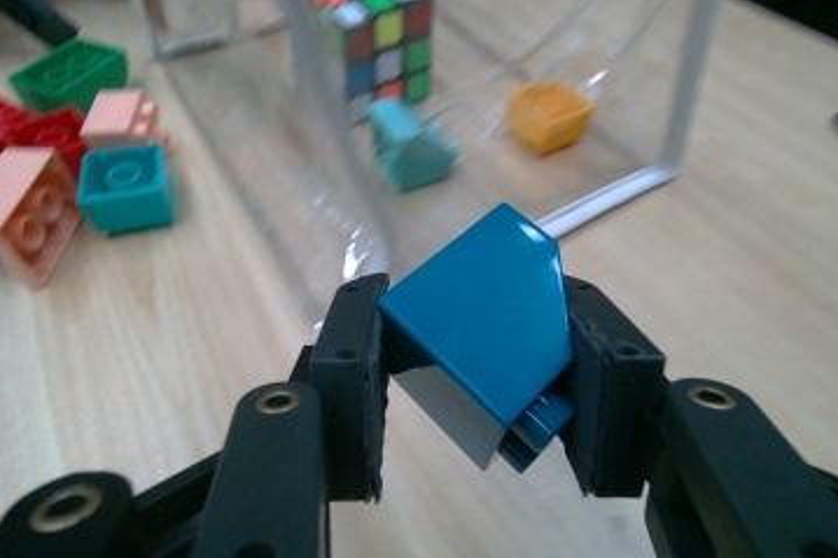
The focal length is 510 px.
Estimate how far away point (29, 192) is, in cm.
19.2
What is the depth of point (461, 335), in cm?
8.7
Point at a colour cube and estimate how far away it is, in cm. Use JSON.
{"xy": [381, 26], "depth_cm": 24.3}
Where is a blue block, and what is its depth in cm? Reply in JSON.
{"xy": [127, 201], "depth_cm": 20.6}
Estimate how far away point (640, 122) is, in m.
0.292
